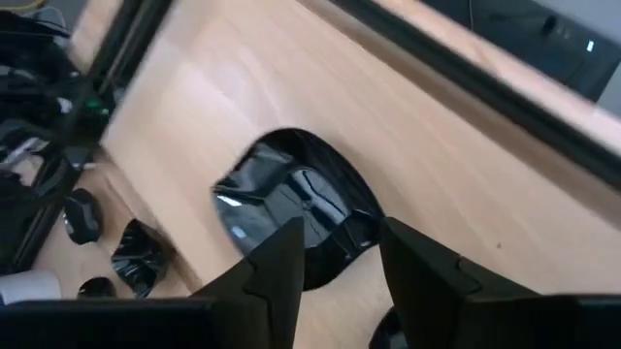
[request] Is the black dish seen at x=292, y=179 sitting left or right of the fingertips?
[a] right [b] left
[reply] [b]
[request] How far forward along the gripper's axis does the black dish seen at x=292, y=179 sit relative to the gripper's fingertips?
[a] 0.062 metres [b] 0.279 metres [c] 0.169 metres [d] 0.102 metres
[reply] [a]
